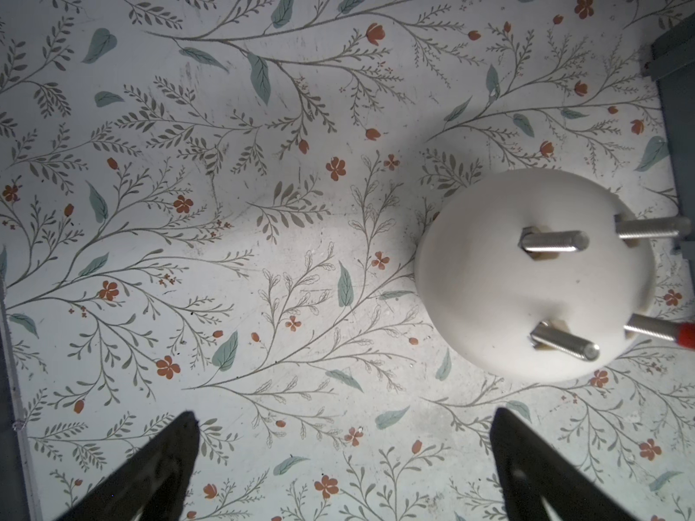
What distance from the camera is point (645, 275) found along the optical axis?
0.427 feet

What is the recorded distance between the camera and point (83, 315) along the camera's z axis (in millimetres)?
235

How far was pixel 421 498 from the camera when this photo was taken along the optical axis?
251 mm

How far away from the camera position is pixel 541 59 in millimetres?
243

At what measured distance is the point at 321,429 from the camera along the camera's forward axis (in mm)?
246

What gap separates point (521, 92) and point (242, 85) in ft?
0.746

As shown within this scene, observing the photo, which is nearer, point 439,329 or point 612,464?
point 439,329

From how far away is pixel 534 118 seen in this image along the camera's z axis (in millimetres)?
244

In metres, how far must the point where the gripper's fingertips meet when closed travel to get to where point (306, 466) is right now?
0.191

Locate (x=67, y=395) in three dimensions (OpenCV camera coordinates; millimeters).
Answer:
(-233, 105, 236)

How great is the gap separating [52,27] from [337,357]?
337mm

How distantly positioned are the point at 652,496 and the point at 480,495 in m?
0.150

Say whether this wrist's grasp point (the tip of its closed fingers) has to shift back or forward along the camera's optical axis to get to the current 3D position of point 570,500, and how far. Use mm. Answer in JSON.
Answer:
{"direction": "back", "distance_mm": 31}

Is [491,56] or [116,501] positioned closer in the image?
[116,501]

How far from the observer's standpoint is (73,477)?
0.239 m

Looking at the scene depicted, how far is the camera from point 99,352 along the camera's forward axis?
23.6 centimetres

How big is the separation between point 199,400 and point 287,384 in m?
0.075

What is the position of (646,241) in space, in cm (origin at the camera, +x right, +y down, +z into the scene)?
(13.2, -0.8, 13.3)

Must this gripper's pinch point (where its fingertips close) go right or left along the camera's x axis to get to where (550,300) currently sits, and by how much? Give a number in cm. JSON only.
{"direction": "right", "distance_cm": 9.1}

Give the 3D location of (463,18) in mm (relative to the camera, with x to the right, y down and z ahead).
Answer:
(94, -184, 239)

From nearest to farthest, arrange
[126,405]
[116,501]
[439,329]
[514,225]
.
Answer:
[116,501] → [514,225] → [439,329] → [126,405]

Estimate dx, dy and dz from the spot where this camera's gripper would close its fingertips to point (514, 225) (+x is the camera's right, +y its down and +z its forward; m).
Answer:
(0.080, -0.066, 0.043)

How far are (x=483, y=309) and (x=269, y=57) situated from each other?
0.236m

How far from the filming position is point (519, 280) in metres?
0.134

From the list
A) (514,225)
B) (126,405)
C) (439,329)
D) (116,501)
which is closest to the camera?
(116,501)

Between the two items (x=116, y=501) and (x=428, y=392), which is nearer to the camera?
(x=116, y=501)

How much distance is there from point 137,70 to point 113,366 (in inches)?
8.92
